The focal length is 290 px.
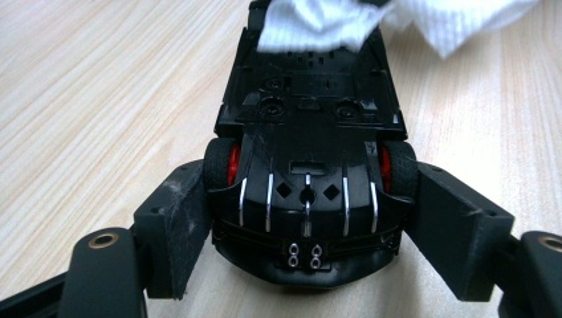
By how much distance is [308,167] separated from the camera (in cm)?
8.0

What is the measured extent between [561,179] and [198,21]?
231 millimetres

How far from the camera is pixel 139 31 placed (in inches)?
8.61

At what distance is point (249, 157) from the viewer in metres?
0.083

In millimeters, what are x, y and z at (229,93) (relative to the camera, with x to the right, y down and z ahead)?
(-17, -23, 98)

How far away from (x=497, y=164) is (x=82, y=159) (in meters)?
0.204

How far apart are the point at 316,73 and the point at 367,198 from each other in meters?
0.049

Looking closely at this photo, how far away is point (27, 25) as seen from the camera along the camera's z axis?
24.7 centimetres

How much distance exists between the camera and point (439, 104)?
0.145m

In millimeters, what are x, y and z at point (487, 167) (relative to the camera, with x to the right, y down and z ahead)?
(89, 4, 123)

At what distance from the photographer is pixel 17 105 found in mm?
188

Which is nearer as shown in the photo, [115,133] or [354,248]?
[354,248]

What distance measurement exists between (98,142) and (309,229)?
14.2 centimetres

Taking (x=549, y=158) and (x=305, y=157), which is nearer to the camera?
(x=305, y=157)

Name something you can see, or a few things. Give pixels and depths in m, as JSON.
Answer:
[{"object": "wipe", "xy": [318, 23], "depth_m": 0.111}, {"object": "toy car", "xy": [308, 164], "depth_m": 0.080}]

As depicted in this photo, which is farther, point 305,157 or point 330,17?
point 330,17

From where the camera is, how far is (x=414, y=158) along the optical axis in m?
0.082

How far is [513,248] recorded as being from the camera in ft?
0.206
